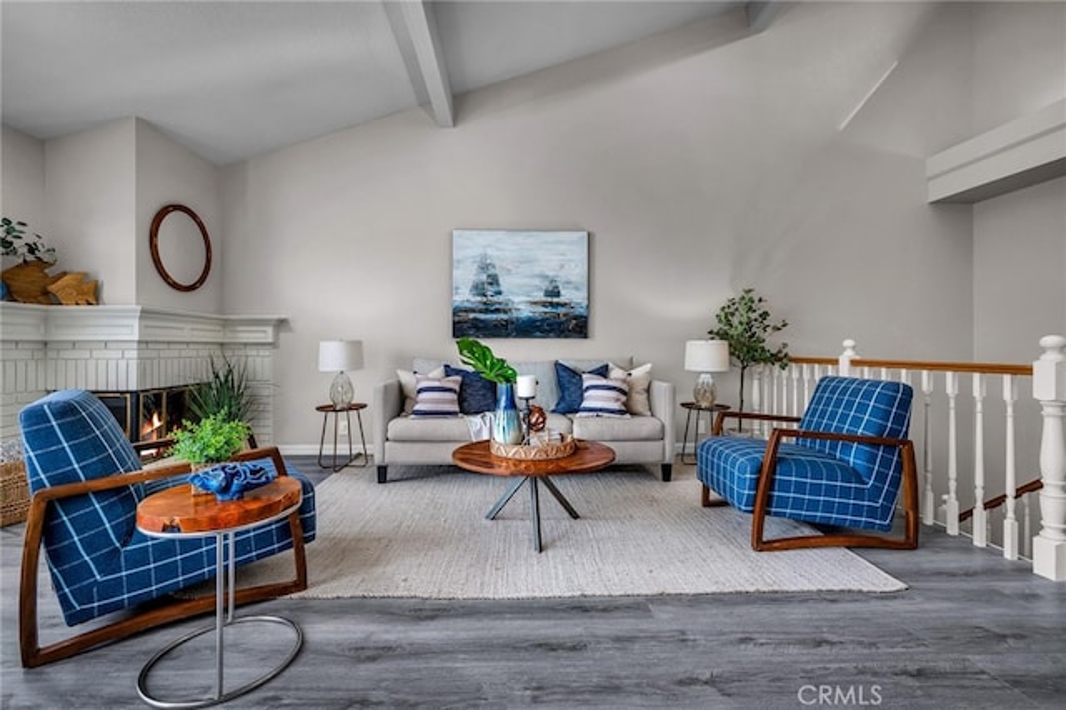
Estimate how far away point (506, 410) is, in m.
2.779
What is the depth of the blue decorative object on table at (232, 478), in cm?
159.6
